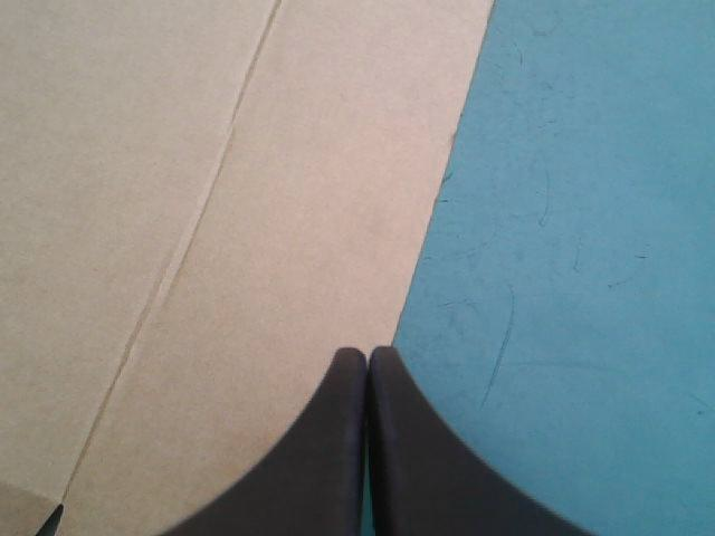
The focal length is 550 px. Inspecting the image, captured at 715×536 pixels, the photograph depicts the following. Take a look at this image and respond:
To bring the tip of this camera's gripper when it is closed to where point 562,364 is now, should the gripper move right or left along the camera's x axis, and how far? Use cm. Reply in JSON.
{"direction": "right", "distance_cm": 8.2}

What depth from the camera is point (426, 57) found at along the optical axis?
267mm

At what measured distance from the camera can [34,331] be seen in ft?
0.76

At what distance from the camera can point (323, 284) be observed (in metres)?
0.23

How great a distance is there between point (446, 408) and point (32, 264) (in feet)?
0.61

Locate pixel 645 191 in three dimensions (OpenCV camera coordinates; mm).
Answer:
(127, -22, 244)

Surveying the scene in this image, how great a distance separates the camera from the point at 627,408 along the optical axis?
8.58 inches

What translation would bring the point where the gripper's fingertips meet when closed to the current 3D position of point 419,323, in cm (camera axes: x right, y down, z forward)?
(2.5, 0.2, 10.7)

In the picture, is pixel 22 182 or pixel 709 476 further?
pixel 22 182

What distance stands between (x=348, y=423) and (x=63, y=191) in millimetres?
215

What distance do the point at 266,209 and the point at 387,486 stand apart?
0.604ft

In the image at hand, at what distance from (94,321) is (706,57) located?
11.87 inches

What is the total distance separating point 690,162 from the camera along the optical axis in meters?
0.25

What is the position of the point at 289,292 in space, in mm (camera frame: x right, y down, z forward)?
(-28, 21, 234)

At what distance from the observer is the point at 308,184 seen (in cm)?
24.9

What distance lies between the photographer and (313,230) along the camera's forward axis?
242 millimetres

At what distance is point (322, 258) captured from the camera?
9.38 inches

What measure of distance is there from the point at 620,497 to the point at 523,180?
131 mm

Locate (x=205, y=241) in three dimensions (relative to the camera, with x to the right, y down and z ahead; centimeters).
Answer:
(-6.6, 0.0, 24.2)

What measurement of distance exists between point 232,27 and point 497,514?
263 millimetres

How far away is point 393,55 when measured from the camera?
0.878 feet

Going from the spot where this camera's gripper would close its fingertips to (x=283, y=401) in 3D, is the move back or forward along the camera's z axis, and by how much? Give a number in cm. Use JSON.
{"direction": "forward", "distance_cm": 9.9}

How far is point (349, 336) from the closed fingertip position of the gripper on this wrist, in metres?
0.11
